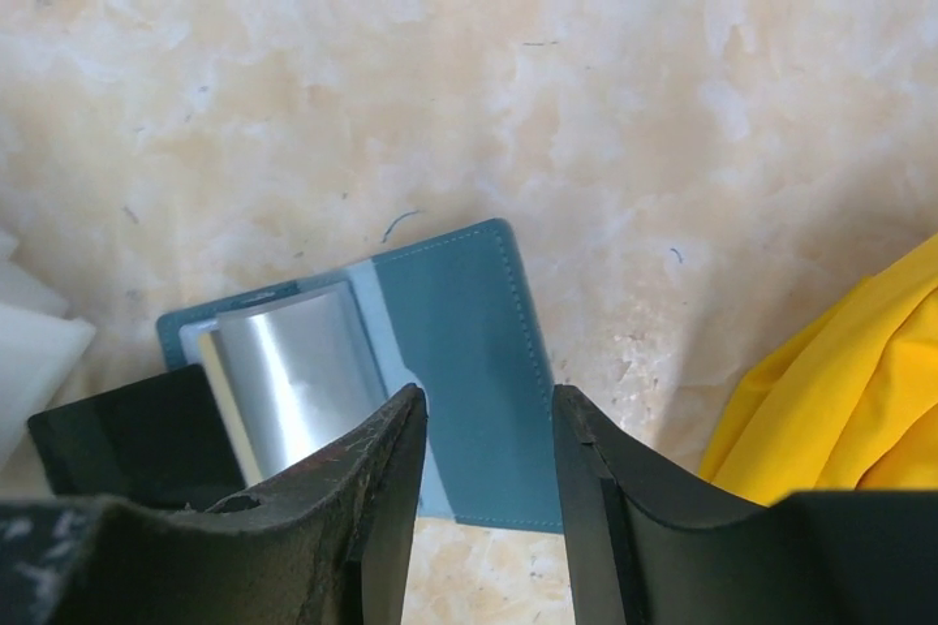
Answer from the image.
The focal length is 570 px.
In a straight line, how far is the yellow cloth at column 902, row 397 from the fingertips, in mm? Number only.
113
